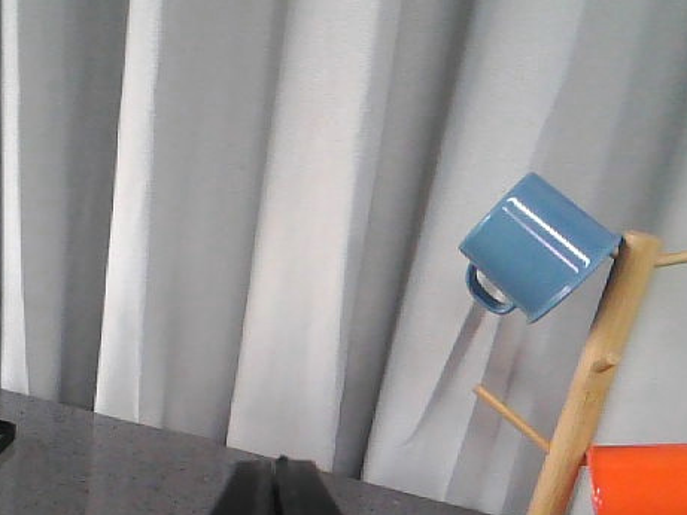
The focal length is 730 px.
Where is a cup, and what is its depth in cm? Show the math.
Position in the image: (535, 246)
Opposite edges: (490, 210), (570, 290)
Span in pixels = sqrt((570 - 490)^2 + (290 - 210)^2) = 113 px
Physical span: about 6.6 cm
Distance = focal length * physical span / span in pixels = 730 * 6.6 / 113 = 42.6 cm
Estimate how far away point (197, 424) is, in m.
0.728
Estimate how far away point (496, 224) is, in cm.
43.8
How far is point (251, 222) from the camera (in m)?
0.648
